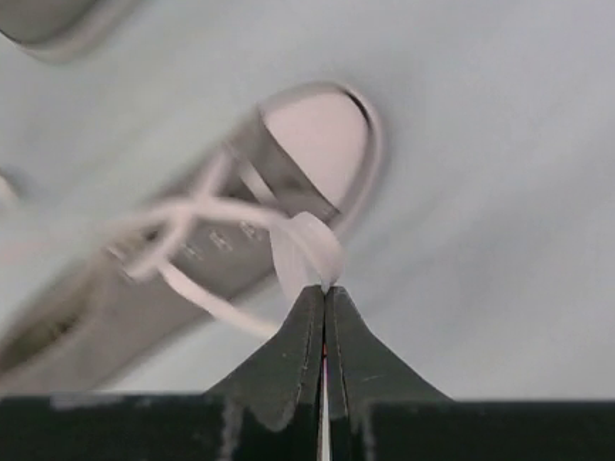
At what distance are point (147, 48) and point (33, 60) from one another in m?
0.075

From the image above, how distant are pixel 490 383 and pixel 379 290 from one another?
86mm

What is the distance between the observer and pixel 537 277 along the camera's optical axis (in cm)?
33.0

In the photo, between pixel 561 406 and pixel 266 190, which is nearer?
pixel 561 406

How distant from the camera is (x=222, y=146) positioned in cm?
31.0

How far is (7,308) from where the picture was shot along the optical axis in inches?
13.67

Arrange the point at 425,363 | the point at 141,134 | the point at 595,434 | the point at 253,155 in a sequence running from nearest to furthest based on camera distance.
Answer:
the point at 595,434
the point at 253,155
the point at 425,363
the point at 141,134

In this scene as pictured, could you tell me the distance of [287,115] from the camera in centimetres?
31.2

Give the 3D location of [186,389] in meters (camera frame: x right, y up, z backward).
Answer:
(-0.072, -0.096, -0.335)

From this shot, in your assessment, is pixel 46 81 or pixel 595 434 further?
pixel 46 81

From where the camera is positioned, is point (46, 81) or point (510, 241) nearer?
point (510, 241)

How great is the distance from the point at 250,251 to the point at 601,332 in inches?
8.38

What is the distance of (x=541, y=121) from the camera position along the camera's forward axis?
33.9 cm

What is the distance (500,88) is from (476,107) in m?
0.019

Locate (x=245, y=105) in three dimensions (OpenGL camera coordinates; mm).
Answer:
(-39, 79, -353)

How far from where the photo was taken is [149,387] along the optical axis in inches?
13.26

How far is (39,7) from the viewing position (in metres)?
0.310

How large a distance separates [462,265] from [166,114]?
208 millimetres

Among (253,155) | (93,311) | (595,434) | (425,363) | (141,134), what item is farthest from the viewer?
(141,134)

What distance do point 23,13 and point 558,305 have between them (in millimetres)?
348

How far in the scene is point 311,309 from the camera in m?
0.123

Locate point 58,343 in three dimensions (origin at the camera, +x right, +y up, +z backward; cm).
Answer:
(-12.7, -5.8, -28.8)

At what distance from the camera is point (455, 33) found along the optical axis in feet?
1.143
